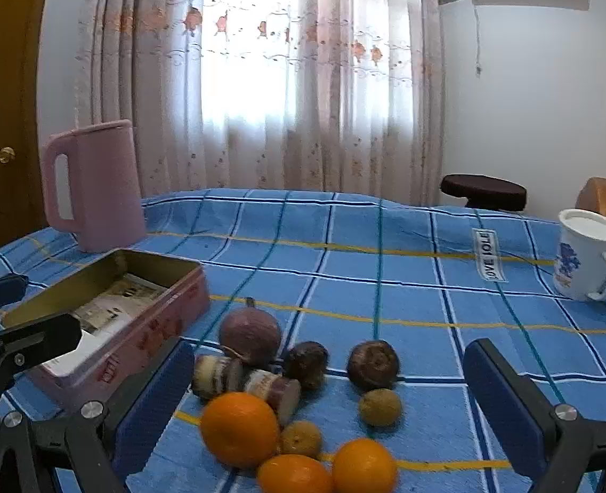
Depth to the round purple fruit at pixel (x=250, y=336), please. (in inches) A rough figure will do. 9 in.
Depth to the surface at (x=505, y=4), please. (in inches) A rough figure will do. 64 in.
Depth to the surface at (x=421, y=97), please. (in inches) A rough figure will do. 80 in.
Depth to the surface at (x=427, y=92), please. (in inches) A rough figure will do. 82 in.
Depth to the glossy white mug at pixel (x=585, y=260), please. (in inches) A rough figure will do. 11 in.
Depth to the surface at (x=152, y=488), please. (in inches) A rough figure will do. 6 in.
